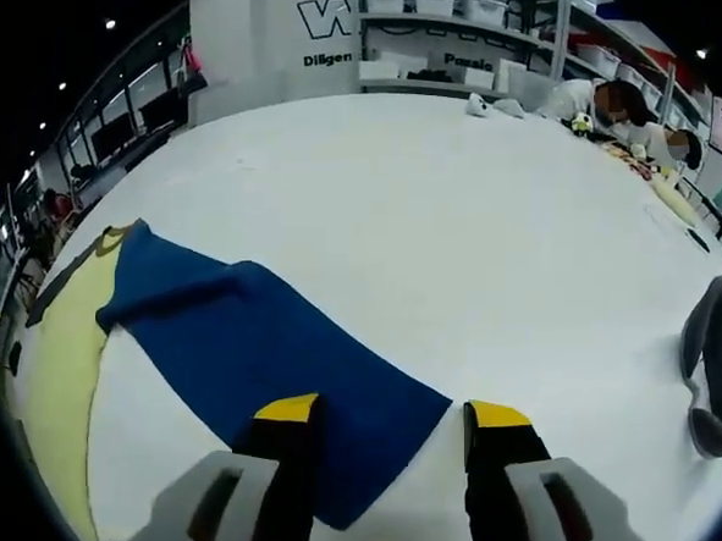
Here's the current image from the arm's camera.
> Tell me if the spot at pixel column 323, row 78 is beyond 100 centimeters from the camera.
yes
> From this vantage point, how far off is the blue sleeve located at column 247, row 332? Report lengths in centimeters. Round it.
Somewhere near 15 centimeters.
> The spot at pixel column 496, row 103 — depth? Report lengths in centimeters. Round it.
Depth: 61 centimeters.
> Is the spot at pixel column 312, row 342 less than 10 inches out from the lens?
yes
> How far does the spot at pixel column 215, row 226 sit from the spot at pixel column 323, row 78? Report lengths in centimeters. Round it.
243 centimeters or so.
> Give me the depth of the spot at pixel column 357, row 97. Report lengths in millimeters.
The depth is 685 millimeters.
